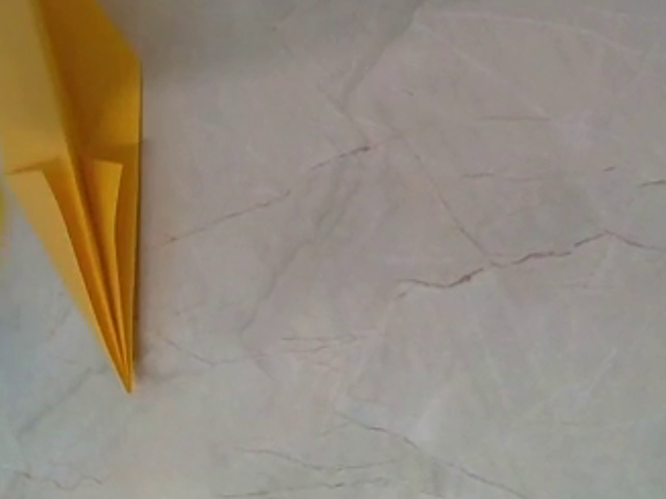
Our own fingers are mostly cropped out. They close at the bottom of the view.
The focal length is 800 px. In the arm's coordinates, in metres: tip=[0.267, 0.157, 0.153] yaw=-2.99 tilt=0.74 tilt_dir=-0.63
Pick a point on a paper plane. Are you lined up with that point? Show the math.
Paper plane: pixel (66, 123)
Where the gripper would land if lowered vertically: (662, 326)
Error right in the image ≈ -0.215 m
Error up in the image ≈ 0.067 m
Image right, in the arm's axes = (cos(yaw), sin(yaw)) = (cos(-2.99), sin(-2.99)) = (-0.989, -0.151)
Image up, in the arm's axes = (-sin(yaw), cos(yaw)) = (0.151, -0.989)
Move = error right · image right + error up · image up = -0.215 · (-0.989, -0.151) + 0.067 · (0.151, -0.989) = (0.223, -0.034) m
Goal = tip + move = (0.267, 0.157) + (0.223, -0.034) = (0.490, 0.123) m
Length of the move = √(0.223² + (-0.034)²) = 0.226 m
Lined up (within 0.02 m)? 0.226 ≥ 0.02, so no
